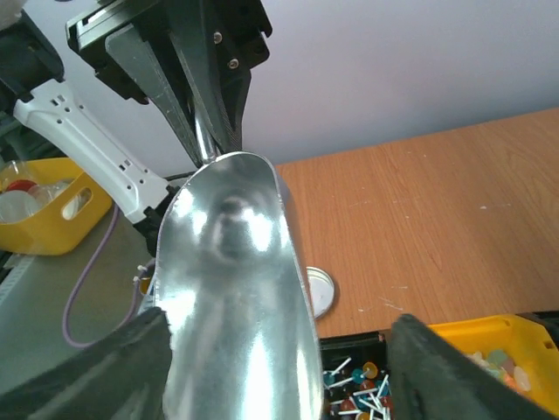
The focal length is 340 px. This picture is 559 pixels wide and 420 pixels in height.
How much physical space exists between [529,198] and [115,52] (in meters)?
0.552

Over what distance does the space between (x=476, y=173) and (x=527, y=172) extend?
7.0 centimetres

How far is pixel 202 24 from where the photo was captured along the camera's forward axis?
0.158 m

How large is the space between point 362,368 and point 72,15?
751mm

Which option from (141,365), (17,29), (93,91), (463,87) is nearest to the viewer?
(141,365)

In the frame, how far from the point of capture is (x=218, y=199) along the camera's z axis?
153 mm

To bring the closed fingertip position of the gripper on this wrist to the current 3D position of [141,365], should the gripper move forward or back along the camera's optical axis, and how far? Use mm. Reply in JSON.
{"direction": "back", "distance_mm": 19}

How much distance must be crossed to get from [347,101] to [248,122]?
8.27 inches

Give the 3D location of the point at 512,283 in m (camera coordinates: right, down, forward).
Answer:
(0.279, 0.088, 0.406)

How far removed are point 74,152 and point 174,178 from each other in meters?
0.399

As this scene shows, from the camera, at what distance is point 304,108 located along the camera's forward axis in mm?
704

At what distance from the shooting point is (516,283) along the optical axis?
404mm

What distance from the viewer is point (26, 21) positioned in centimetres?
38.8

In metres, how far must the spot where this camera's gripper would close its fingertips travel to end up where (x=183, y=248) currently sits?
0.069

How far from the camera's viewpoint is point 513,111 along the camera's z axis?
68.3cm

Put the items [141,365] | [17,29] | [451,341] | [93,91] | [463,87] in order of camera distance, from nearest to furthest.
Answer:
[141,365]
[451,341]
[17,29]
[463,87]
[93,91]

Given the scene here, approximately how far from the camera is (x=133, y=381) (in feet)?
0.242

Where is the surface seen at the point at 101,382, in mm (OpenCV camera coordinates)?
(-32, 31, 61)

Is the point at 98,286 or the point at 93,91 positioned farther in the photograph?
the point at 93,91

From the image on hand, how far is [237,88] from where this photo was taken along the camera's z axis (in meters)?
0.200

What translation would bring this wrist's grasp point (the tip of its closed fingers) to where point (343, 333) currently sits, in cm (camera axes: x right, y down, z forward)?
(7.7, 11.9, 32.3)

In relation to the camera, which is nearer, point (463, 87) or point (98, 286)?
point (98, 286)

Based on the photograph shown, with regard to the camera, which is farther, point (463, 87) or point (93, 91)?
point (93, 91)

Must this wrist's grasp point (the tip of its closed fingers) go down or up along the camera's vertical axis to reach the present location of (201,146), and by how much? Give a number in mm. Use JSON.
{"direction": "up", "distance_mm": 63}

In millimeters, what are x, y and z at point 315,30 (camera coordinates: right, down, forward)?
(64, -319, 607)

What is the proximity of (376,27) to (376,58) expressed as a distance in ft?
0.174

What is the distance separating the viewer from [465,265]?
1.447 feet
